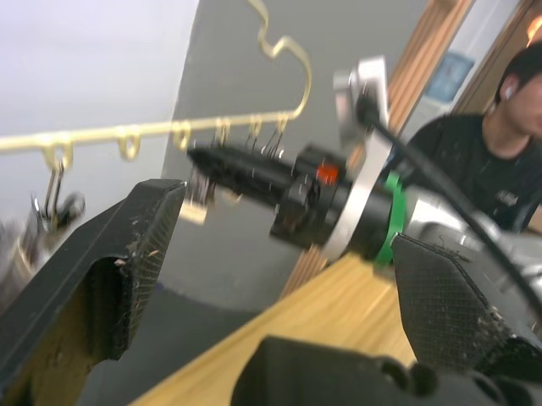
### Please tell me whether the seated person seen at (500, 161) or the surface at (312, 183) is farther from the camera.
seated person seen at (500, 161)

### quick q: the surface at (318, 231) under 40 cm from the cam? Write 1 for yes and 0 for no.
1

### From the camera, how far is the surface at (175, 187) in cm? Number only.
9.0

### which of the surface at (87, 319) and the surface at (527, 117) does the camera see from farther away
surface at (527, 117)

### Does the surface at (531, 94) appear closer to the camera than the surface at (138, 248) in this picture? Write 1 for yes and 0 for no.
0

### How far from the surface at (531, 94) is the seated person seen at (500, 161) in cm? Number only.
17.8

